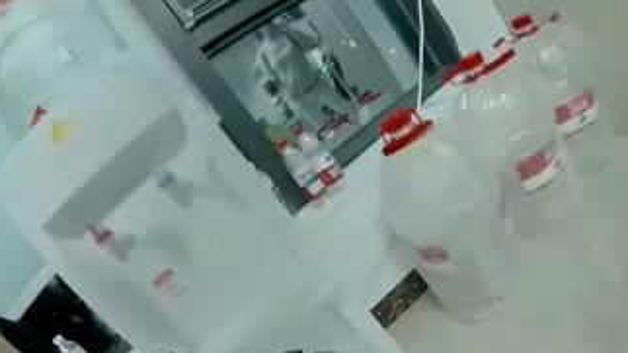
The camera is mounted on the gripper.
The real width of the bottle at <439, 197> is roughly 24.6 centimeters.
